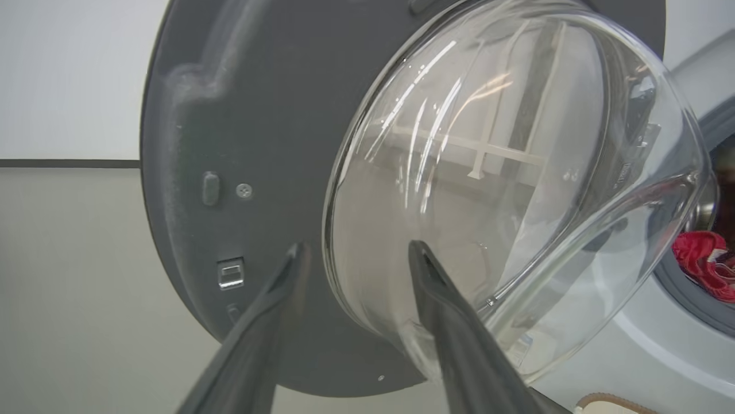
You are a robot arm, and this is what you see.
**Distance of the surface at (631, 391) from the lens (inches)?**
The surface at (631, 391) sits about 15.3 in away.

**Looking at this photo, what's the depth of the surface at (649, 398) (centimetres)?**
Maybe 37.5 cm.

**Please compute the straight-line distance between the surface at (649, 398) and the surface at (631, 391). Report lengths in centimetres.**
roughly 2.2 cm

